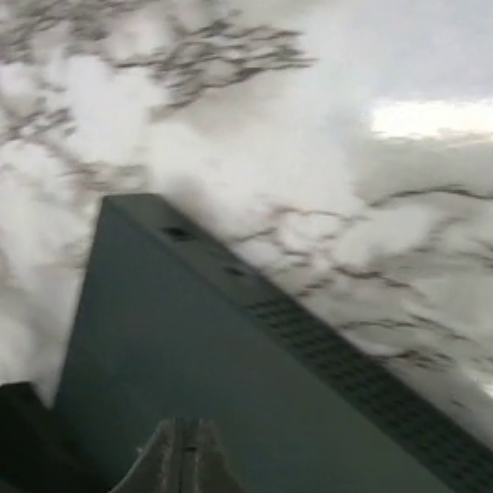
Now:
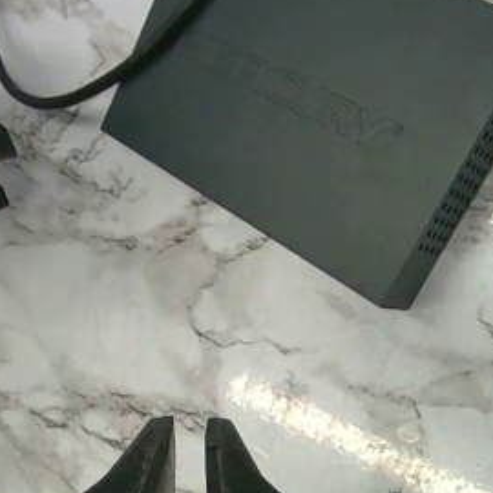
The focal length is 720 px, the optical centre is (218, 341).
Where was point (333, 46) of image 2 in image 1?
[213, 416]
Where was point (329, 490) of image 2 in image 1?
out of view
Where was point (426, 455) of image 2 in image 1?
out of view
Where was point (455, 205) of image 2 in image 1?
out of view
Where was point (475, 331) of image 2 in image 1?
out of view
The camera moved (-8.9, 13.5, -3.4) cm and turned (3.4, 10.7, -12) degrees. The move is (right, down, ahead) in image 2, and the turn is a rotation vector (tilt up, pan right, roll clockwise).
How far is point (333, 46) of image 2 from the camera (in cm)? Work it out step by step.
In image 1: (213, 416)
Lens distortion: small
Corrected for the turn = (213, 416) rotated by (-3.4, -10.7, 12) degrees = (56, 444)
Disparity in y = 444 - 46 = 398 px
Pixels from centre = 444 - 341 = 103 px
Depth = (focal length × move down - pixels from centre × move ahead) / disparity = (720 × 13.5 - 103 × (-3.4)) / 398 = (9720 - (-350.2)) / 398 = 10070.2 / 398 = 25.3 cm
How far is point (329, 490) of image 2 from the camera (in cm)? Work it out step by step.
In image 1: out of view, so can't triangulate
Estimated depth ≈ 27.9 cm
